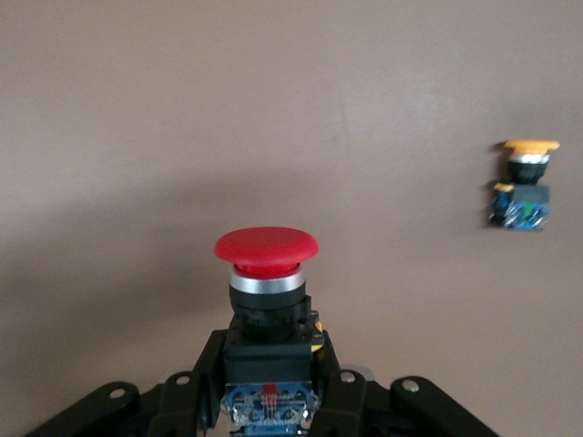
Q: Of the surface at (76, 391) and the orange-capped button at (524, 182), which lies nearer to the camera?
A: The orange-capped button at (524, 182)
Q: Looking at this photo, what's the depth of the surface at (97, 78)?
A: 12 in
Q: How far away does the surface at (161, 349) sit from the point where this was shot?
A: 14 in
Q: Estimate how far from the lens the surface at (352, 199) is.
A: 13 in
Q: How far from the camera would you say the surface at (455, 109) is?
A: 12 in
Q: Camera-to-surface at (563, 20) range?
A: 12 in
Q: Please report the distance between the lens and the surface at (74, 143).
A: 12 in
